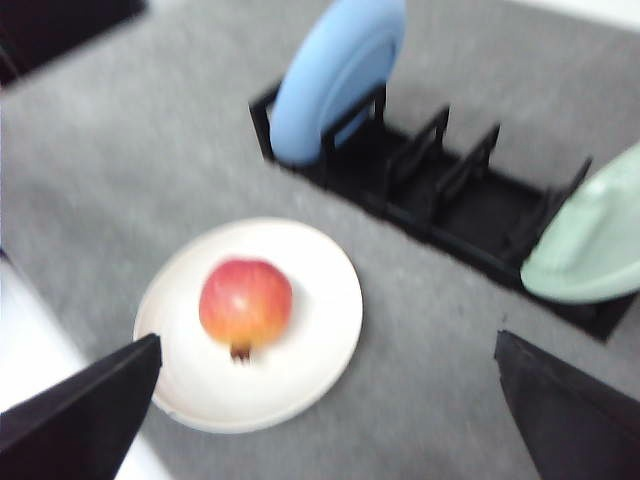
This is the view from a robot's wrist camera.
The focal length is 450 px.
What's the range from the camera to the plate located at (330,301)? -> roughly 16.3 in
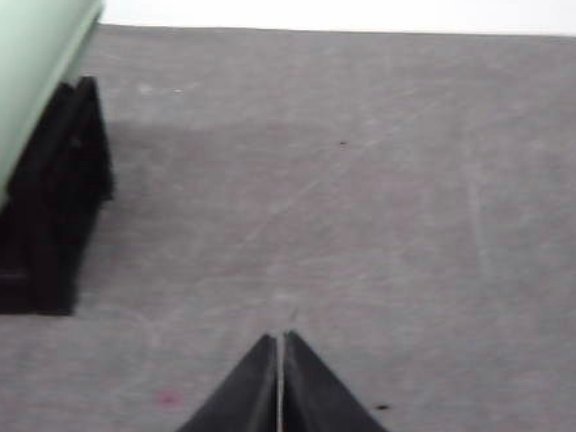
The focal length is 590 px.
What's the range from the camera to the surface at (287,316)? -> roughly 11.6 in
